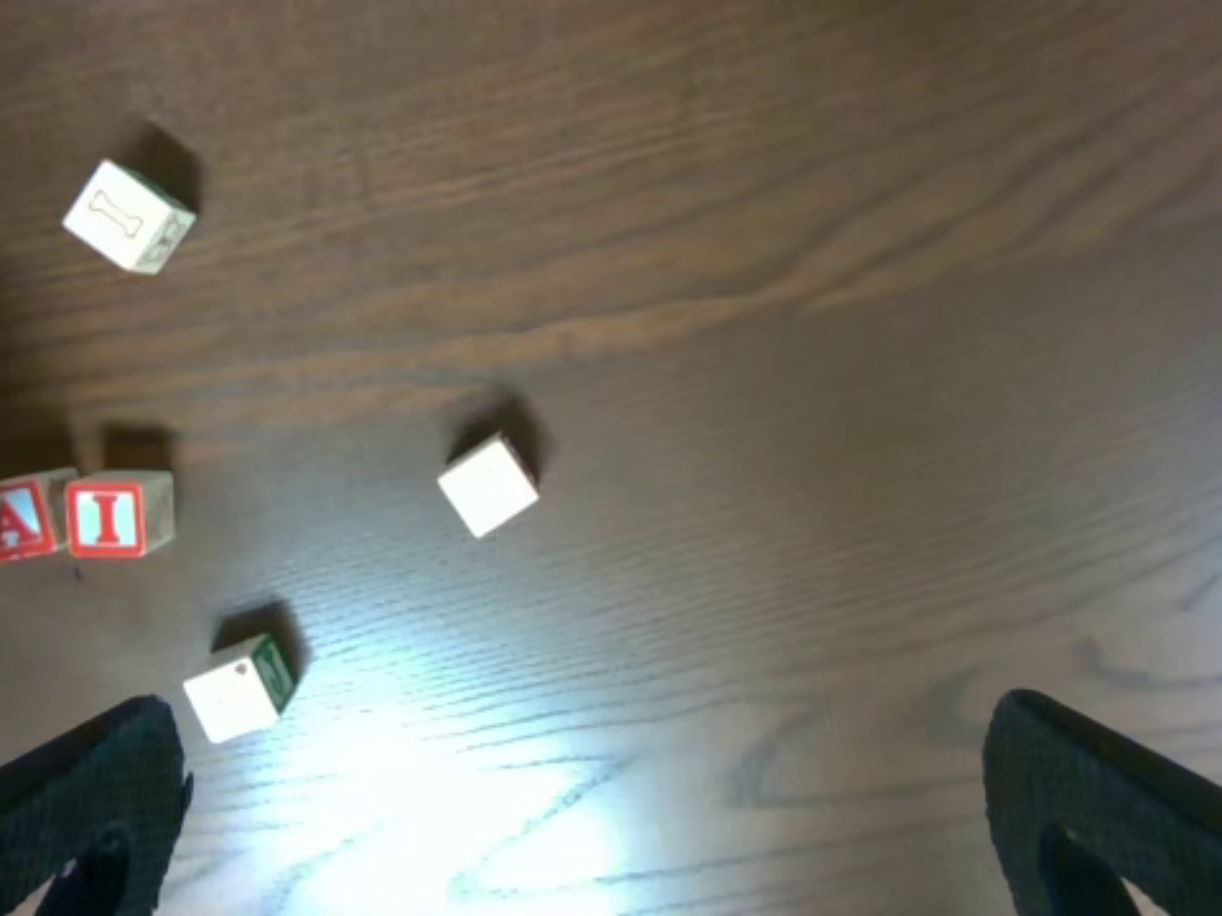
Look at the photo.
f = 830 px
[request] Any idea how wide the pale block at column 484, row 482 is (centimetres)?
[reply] 3.1
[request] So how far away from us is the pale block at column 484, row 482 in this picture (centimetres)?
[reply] 33.3
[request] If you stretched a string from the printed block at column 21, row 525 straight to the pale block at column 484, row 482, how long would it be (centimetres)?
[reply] 18.2
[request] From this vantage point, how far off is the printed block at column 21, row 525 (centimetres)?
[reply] 32.2
